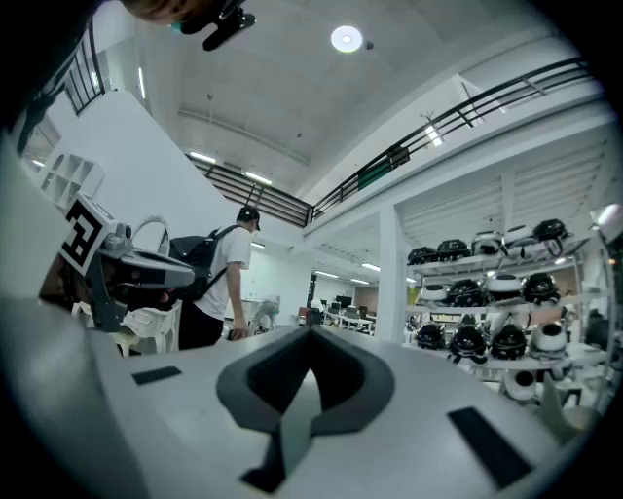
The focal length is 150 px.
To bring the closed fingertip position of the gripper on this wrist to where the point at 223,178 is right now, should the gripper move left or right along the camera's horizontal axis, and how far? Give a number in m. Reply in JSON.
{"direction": "left", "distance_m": 2.219}

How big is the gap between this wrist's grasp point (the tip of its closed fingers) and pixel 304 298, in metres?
5.089

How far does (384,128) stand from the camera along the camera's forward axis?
8.771ft

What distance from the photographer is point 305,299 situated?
494.7 cm

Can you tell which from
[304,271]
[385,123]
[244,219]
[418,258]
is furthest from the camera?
[304,271]

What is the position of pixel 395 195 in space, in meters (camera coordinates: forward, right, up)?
(1.655, 1.060, 0.704)

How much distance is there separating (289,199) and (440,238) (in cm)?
382.0

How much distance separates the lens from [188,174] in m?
1.136

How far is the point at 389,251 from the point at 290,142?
198.13 inches

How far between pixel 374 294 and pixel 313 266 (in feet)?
10.030

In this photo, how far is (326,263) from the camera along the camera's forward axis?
593.4 centimetres

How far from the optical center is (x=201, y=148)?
470.7cm

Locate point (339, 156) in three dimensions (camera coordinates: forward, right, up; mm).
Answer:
(3802, 784, 2742)

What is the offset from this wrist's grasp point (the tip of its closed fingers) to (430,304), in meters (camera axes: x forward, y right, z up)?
(0.978, 1.090, -0.438)

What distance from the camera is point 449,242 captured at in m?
1.081

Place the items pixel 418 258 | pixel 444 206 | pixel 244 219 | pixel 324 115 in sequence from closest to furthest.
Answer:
pixel 244 219 < pixel 418 258 < pixel 444 206 < pixel 324 115

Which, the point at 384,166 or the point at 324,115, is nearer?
the point at 384,166

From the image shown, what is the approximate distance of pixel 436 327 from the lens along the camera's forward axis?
1.148 metres

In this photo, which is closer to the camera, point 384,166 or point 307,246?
point 384,166

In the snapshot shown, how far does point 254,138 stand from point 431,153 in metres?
5.506

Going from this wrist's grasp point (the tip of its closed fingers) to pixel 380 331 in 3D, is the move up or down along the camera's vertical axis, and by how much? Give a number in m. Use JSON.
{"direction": "down", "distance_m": 0.790}

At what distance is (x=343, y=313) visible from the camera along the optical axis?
19.877ft

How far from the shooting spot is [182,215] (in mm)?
1094

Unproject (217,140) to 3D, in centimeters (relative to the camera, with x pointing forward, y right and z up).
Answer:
(439.5, -373.6, 434.4)

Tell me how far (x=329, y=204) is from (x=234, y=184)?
249.3cm

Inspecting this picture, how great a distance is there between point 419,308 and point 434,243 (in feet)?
8.160

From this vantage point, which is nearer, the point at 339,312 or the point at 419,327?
the point at 419,327
